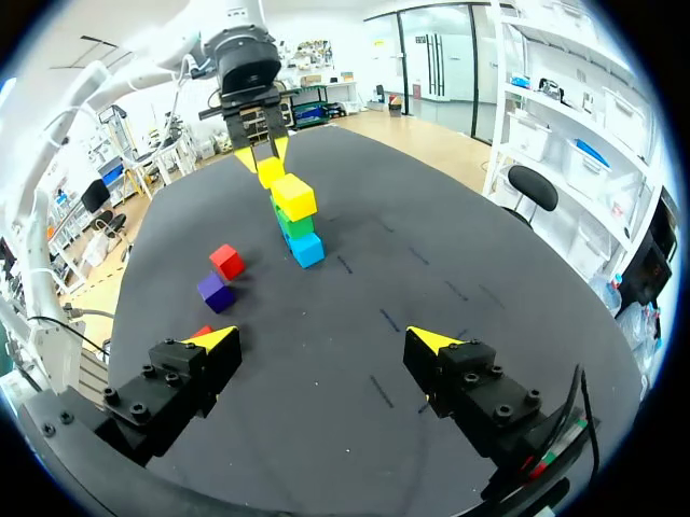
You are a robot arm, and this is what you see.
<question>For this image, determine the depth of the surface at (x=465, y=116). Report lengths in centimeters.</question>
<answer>262.1 cm.</answer>
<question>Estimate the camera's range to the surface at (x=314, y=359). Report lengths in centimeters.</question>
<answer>19.3 cm.</answer>
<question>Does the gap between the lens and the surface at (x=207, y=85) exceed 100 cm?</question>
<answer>Yes.</answer>
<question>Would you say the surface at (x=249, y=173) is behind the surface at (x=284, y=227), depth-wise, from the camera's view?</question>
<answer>Yes.</answer>
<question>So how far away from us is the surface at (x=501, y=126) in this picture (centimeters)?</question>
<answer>91.0 cm.</answer>
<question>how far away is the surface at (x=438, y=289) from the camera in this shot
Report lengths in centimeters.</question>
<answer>22.8 cm.</answer>
